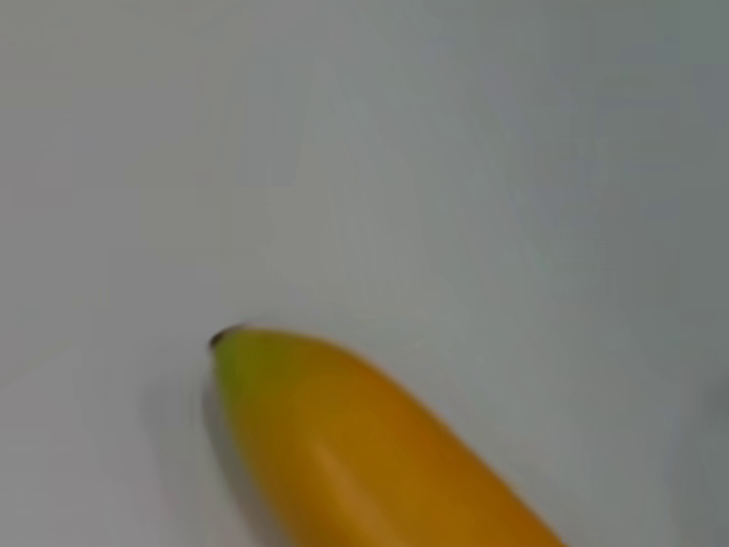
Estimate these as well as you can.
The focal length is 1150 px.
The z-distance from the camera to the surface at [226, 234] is 25.6cm.
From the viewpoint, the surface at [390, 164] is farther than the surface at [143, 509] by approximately 7.3cm.
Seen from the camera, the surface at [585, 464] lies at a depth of 23.8cm.
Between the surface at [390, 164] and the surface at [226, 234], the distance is 5.0cm.
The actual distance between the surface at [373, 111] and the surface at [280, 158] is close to 3.2cm.
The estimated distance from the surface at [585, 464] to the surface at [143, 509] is 9.0cm.
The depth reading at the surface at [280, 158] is 27.7cm.
